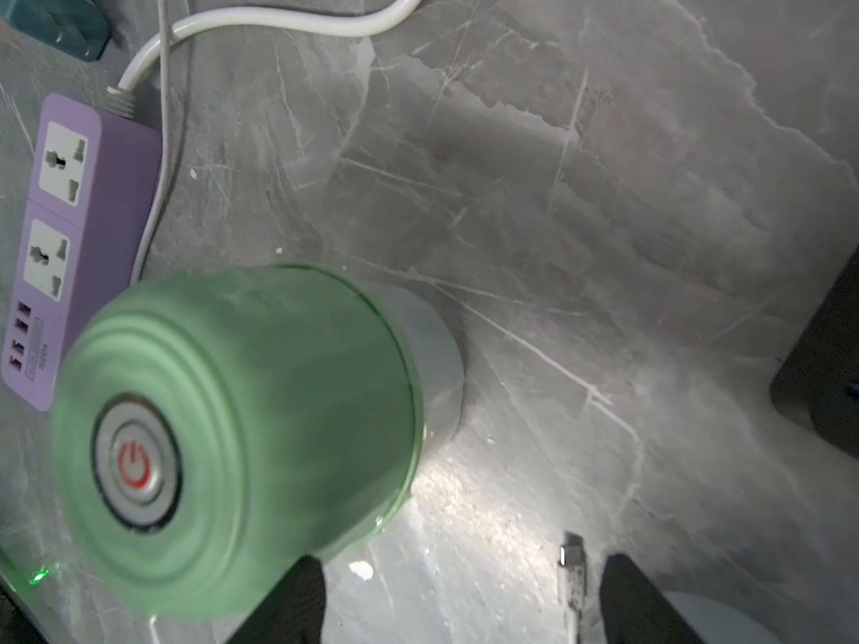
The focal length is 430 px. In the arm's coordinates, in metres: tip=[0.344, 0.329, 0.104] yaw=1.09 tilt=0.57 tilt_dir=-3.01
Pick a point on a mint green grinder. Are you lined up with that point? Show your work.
Mint green grinder: at (241, 428)
Where the gripper would land: (526, 463)
Gap right in the image ≈ -0.039 m
Gap up in the image ≈ 0.032 m
Image right, in the arm's axes = (cos(yaw), sin(yaw)) = (cos(1.09), sin(1.09)) = (0.462, 0.887)
Image up, in the arm's axes = (-sin(yaw), cos(yaw)) = (-0.887, 0.462)
Move = gap right × image right + gap up × image up = -0.039 × (0.462, 0.887) + 0.032 × (-0.887, 0.462) = (-0.046, -0.020) m
New position = tip + move = (0.344, 0.329) + (-0.046, -0.020) = (0.298, 0.309) m
Distance to move = √((-0.046)² + (-0.020)²) = 0.050 m
Lined up (within 0.02 m)? 0.050 ≥ 0.02, so no
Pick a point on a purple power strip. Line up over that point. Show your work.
Purple power strip: at (96, 154)
Where the gripper would land: (526, 463)
Gap right in the image ≈ -0.213 m
Gap up in the image ≈ 0.131 m
Image right, in the arm's axes = (cos(yaw), sin(yaw)) = (cos(1.09), sin(1.09)) = (0.462, 0.887)
Image up, in the arm's axes = (-sin(yaw), cos(yaw)) = (-0.887, 0.462)
Move = gap right × image right + gap up × image up = -0.213 × (0.462, 0.887) + 0.131 × (-0.887, 0.462) = (-0.215, -0.128) m
New position = tip + move = (0.344, 0.329) + (-0.215, -0.128) = (0.129, 0.201) m
Distance to move = √((-0.215)² + (-0.128)²) = 0.250 m
Lined up before the move (within 0.02 m)? 0.250 ≥ 0.02, so no
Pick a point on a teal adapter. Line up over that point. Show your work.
Teal adapter: at (41, 0)
Where the gripper would land: (526, 463)
Gap right in the image ≈ -0.247 m
Gap up in the image ≈ 0.207 m
Image right, in the arm's axes = (cos(yaw), sin(yaw)) = (cos(1.09), sin(1.09)) = (0.462, 0.887)
Image up, in the arm's axes = (-sin(yaw), cos(yaw)) = (-0.887, 0.462)
Move = gap right × image right + gap up × image up = -0.247 × (0.462, 0.887) + 0.207 × (-0.887, 0.462) = (-0.298, -0.123) m
New position = tip + move = (0.344, 0.329) + (-0.298, -0.123) = (0.046, 0.206) m
Distance to move = √((-0.298)² + (-0.123)²) = 0.322 m
Lined up before the move (within 0.02 m)? 0.322 ≥ 0.02, so no
